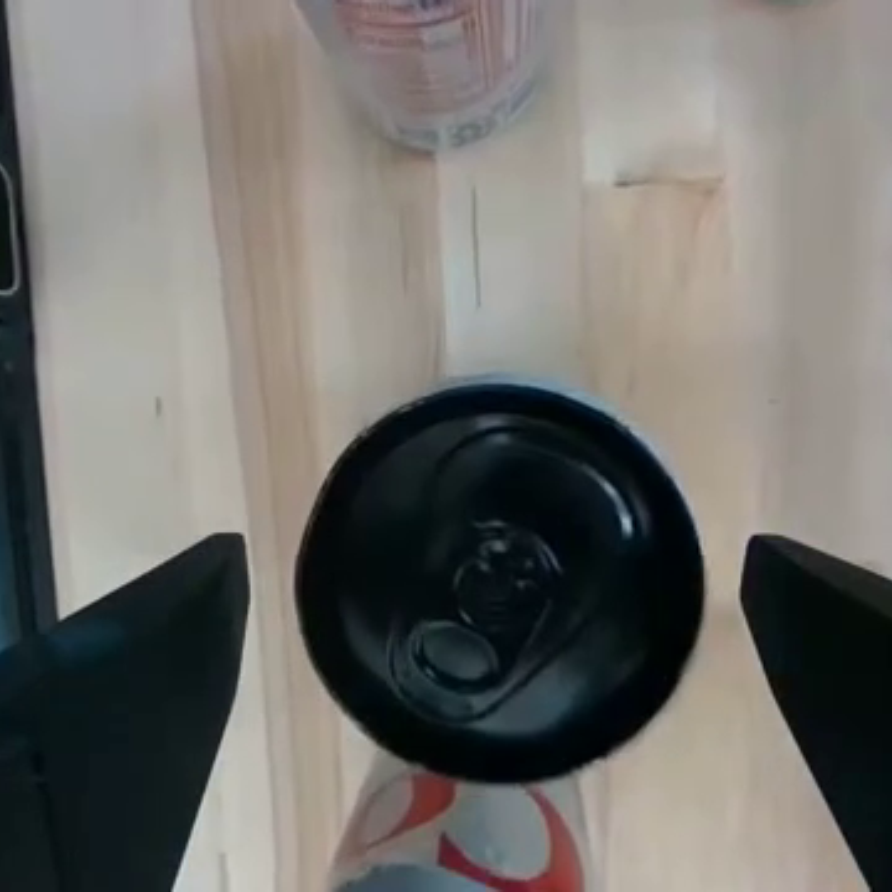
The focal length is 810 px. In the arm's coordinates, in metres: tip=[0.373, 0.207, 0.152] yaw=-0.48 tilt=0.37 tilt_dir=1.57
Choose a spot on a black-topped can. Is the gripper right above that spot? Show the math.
Black-topped can: pixel (501, 573)
Spot straight below the gripper: (519, 574)
Error right in the picture ≈ -0.003 m
Error up in the picture ≈ 0.001 m
Picture right, in the arm's axes = (cos(yaw), sin(yaw)) = (cos(-0.48), sin(-0.48)) = (0.887, -0.462)
Picture up, in the arm's axes = (-sin(yaw), cos(yaw)) = (0.462, 0.887)
Move = error right × picture right + error up × picture up = -0.003 × (0.887, -0.462) + 0.001 × (0.462, 0.887) = (-0.002, 0.002) m
New position = tip + move = (0.373, 0.207) + (-0.002, 0.002) = (0.371, 0.209) m
Length of the move = √((-0.002)² + 0.002²) = 0.003 m
Lined up (within 0.02 m)? 0.003 < 0.02, so yes
